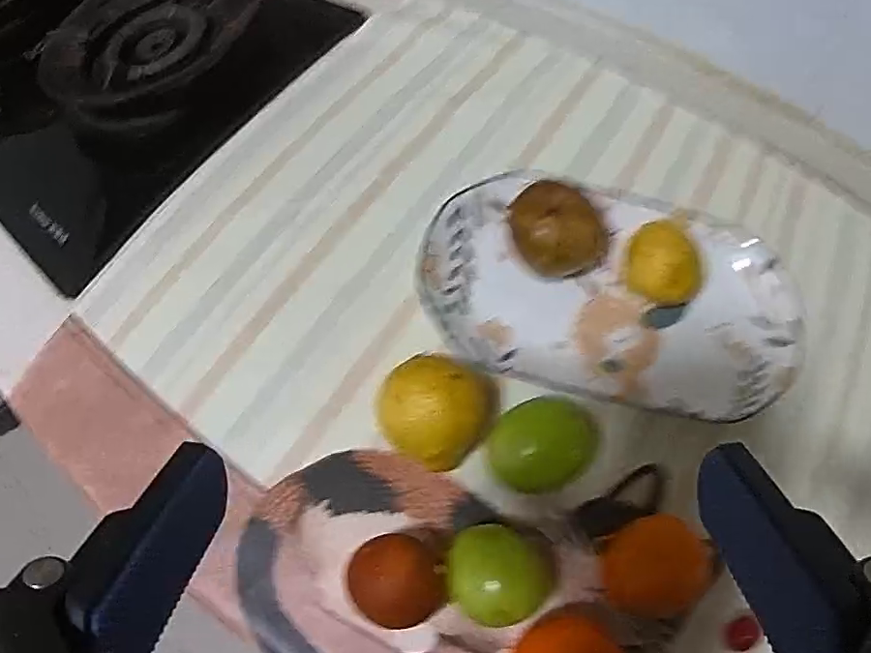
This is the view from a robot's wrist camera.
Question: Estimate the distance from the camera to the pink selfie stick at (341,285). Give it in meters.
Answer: I don't see a pink selfie stick.

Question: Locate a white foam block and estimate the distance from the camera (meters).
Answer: This photo doesn't show any white foam block.

Question: Locate the striped counter and estimate the distance from the camera (meters).
Answer: (794,198), 0.470 m

Question: Can you tell whether the brown fruit at (555,226) is broader than 0.1 m?
Answer: No

Question: At which pixel can you see the oval plate, and how far away, in meters?
Answer: (706,373), 0.379 m

